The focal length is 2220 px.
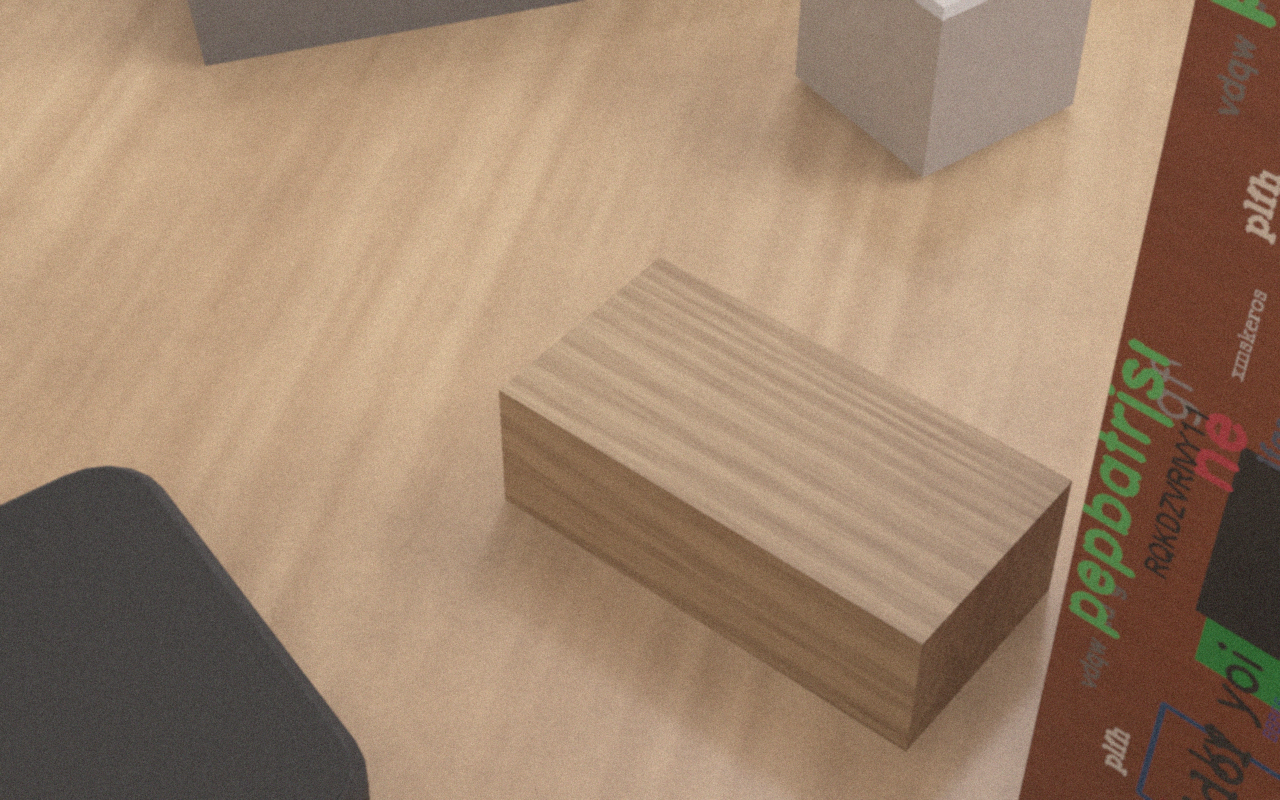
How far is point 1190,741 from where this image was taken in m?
0.238

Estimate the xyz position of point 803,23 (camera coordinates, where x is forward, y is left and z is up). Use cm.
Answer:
(36.4, -2.7, 6.2)

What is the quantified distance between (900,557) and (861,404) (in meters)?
0.026

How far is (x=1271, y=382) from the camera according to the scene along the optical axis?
0.661 ft

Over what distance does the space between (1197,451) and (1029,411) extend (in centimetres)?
10.7

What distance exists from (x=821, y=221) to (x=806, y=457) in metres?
0.075

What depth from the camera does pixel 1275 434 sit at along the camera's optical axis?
0.205m

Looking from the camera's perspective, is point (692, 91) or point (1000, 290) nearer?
point (1000, 290)

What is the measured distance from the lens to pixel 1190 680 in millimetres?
232

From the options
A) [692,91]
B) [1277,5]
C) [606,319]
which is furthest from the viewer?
[692,91]

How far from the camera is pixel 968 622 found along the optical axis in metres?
0.273

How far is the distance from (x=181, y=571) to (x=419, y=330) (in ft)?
0.199

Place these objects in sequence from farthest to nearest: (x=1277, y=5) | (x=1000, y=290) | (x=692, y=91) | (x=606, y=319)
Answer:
(x=692, y=91)
(x=1000, y=290)
(x=606, y=319)
(x=1277, y=5)

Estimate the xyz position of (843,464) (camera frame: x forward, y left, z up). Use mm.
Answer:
(282, -26, -8)

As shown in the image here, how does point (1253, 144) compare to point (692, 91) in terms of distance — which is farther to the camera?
point (692, 91)

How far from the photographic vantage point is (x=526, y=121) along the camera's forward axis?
36.6cm

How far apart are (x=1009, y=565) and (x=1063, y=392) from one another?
0.053m

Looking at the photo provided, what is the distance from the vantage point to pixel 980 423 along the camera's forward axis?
12.50 inches

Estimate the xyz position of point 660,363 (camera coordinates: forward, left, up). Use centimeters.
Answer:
(29.5, -0.3, 0.5)

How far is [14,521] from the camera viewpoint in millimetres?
293

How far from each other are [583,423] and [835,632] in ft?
0.141

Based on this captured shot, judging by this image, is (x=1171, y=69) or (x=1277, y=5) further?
(x=1171, y=69)

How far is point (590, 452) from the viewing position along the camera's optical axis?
0.937ft
